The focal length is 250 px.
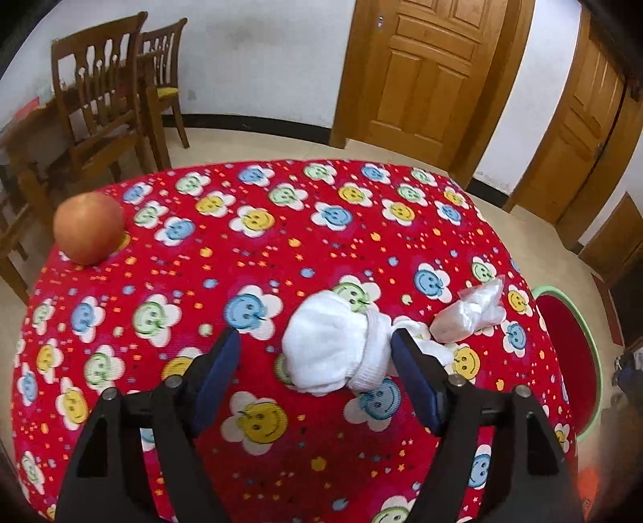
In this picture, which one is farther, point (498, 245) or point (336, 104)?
point (336, 104)

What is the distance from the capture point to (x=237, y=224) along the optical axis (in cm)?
20.5

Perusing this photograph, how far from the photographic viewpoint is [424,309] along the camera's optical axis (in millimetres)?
174

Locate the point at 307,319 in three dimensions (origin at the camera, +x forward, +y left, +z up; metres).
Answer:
(0.122, 0.006, -0.027)

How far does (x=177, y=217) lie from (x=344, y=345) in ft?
0.63

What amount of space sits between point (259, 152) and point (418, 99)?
3.599 feet

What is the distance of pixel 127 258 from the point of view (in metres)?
0.17

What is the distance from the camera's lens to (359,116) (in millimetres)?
1469

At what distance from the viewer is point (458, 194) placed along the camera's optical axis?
29.2 cm

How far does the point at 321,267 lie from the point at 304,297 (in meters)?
0.03

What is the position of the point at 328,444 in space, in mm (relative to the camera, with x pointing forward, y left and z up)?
(112, -6, -99)

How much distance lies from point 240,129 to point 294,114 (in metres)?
0.43

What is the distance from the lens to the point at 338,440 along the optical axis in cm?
11.4

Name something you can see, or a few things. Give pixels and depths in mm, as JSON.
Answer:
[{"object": "red tablecloth", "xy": [281, 250], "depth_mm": 193}, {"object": "crumpled plastic wrapper", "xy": [470, 312], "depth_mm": 136}]

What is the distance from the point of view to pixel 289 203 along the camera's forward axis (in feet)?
0.75

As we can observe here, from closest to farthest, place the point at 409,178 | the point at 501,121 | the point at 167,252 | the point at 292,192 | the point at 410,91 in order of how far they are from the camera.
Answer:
the point at 167,252 → the point at 292,192 → the point at 409,178 → the point at 501,121 → the point at 410,91

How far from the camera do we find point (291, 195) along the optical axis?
235 millimetres

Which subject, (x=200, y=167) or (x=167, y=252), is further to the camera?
(x=200, y=167)
